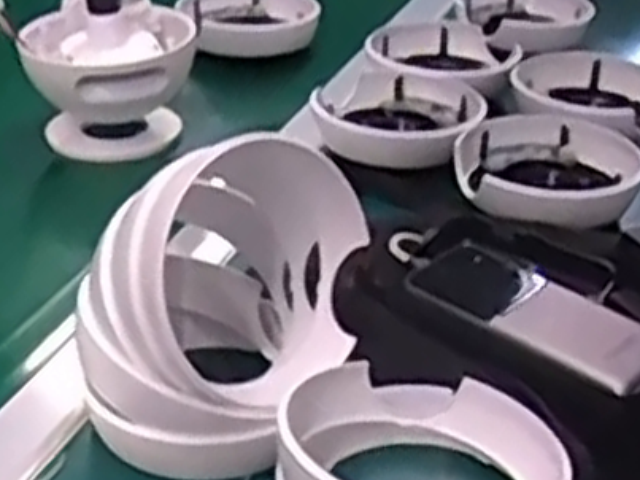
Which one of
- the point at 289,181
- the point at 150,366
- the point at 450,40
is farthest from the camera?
the point at 450,40

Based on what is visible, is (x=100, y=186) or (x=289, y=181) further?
(x=100, y=186)

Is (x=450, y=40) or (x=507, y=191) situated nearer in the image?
(x=507, y=191)

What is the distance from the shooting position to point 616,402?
494mm

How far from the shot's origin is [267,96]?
0.998 m

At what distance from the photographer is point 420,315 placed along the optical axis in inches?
22.01

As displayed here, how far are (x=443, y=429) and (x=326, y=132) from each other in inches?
11.87

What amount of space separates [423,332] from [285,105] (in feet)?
1.567

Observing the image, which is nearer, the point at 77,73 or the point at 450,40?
the point at 77,73

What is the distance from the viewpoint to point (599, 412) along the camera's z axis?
497 mm

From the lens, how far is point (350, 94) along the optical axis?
2.791 ft

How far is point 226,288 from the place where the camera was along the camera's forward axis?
0.590 metres

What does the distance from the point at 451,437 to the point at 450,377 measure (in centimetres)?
3.4

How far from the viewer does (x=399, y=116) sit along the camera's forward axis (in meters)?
0.829

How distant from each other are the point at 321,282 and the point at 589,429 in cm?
14.5

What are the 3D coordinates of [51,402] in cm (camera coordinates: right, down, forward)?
(-12.3, 7.5, 54.6)

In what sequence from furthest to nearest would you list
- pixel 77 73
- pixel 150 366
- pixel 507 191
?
pixel 77 73, pixel 507 191, pixel 150 366

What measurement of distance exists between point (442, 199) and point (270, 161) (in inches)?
8.79

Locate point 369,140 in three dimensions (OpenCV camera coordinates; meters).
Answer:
(0.031, -0.063, 0.746)

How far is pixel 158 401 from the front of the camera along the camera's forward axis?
490mm

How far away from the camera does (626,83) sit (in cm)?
86.9

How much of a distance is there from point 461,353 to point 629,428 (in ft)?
0.271

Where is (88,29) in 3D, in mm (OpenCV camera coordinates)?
(-160, -145, 816)
